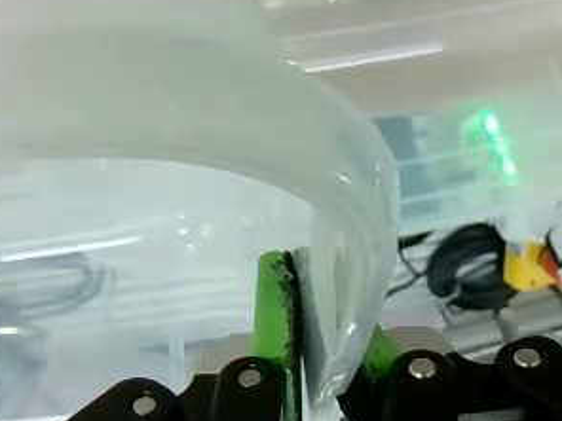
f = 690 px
**Question:** Let me know the depth of the surface at (530,292). Roughly is fine.
**Answer:** 32 inches

**Question:** Estimate how far the surface at (519,308) lies from the surface at (431,67) in the physical scene. Roughly is fine.
**Answer:** 22 inches

**Question:** how far apart the surface at (530,292) and the surface at (249,416)
Roughly is fine.
**Answer:** 31 inches

**Question:** Work out how much farther the surface at (519,308) lies from the camera than the surface at (249,416) does. Roughly is fine.
**Answer:** 29 inches

**Question:** Find the distance between the surface at (329,12) and the surface at (361,44). Roughly is fine.
**Answer:** 1 inch

**Question:** Along the viewing direction, how far away is the surface at (369,35)? Roughly is fine.
**Answer:** 14 inches

**Question:** Say whether the surface at (361,44) is located less than 30 inches from the camera that shot this. Write 1 for yes and 0 for no.
**Answer:** 1

